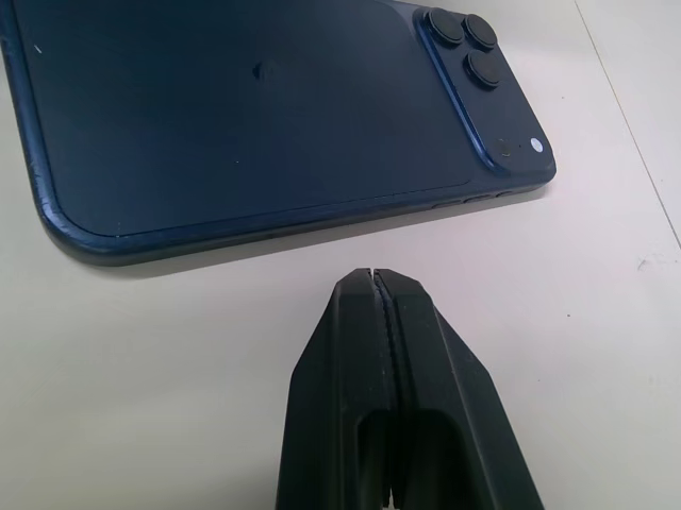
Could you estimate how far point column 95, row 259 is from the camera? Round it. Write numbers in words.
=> nine centimetres
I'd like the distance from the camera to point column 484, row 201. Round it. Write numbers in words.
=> sixteen centimetres
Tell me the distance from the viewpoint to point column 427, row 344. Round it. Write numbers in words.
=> seven centimetres
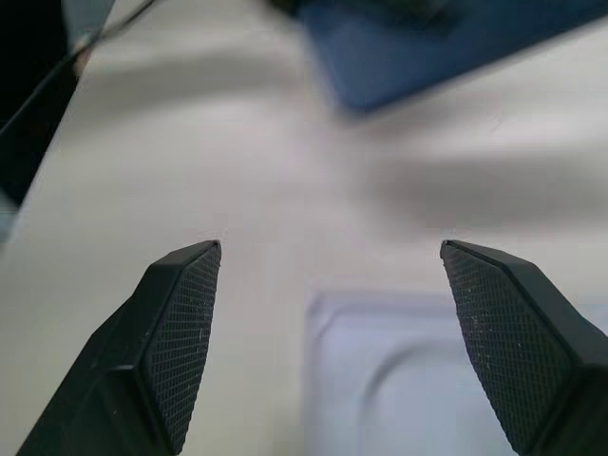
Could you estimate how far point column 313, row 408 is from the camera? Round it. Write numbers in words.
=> fifteen centimetres
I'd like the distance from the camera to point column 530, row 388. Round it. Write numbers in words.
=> seven centimetres
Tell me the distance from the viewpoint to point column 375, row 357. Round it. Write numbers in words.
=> seventeen centimetres
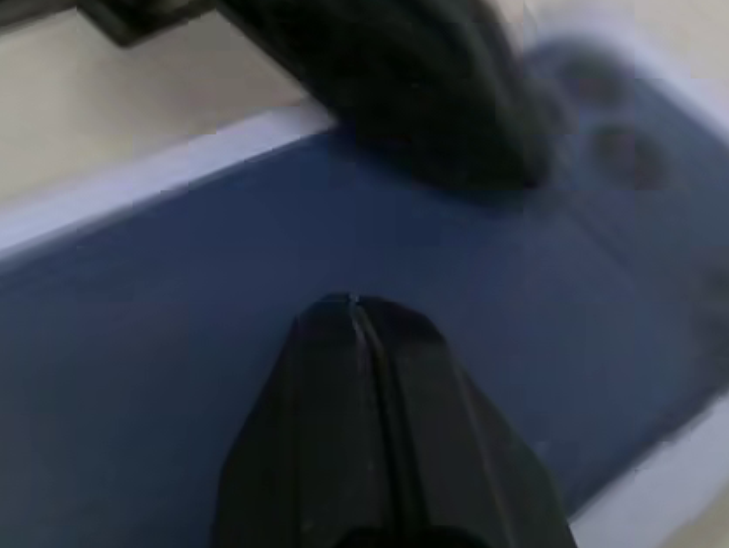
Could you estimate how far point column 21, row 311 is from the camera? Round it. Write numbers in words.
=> nine centimetres
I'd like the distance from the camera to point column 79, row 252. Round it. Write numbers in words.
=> ten centimetres
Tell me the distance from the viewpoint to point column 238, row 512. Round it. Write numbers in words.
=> six centimetres
